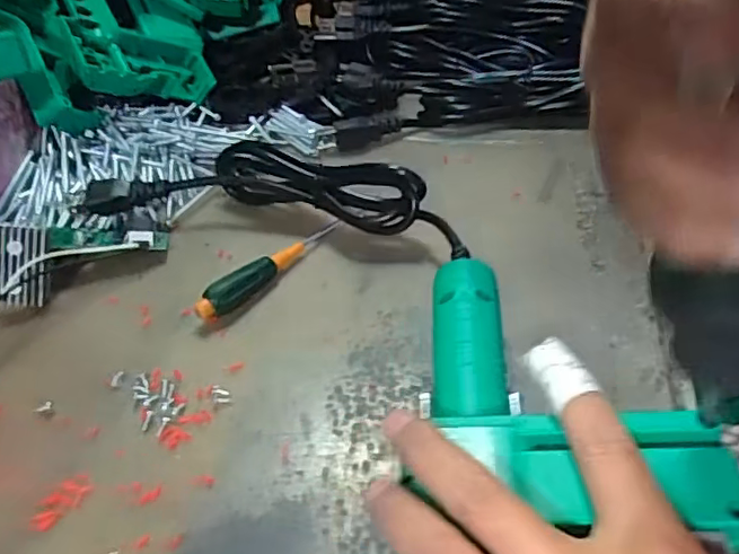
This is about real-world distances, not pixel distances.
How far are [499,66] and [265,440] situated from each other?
1.312ft

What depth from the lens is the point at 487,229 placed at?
41.0cm

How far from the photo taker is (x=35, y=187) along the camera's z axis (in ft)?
1.532

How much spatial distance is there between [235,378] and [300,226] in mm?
137

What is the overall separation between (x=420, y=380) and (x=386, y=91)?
0.947 ft

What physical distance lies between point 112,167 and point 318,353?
0.248 m

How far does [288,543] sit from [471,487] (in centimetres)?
10.0

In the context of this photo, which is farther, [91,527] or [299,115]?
[299,115]

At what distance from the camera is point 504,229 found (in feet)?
1.347

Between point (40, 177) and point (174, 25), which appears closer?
point (40, 177)

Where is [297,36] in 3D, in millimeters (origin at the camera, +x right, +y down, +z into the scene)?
(-68, -227, 609)

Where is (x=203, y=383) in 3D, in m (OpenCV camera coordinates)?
(-0.085, 0.054, 0.337)

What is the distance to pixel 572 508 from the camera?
210 mm

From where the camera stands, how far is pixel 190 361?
1.149ft

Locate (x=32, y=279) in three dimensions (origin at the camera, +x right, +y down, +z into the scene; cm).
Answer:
(-19.4, 0.1, 38.1)

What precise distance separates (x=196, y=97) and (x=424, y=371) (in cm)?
36.1

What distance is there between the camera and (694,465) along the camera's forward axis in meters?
0.216

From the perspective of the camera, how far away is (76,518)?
0.940 ft

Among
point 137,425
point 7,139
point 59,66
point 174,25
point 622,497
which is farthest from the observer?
point 174,25

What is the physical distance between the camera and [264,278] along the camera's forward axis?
0.381m

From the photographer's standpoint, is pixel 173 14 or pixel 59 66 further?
pixel 173 14

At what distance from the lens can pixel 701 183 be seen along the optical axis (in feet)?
0.448

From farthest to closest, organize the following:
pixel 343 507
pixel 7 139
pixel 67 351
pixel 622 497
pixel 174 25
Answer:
pixel 174 25 > pixel 7 139 > pixel 67 351 > pixel 343 507 > pixel 622 497
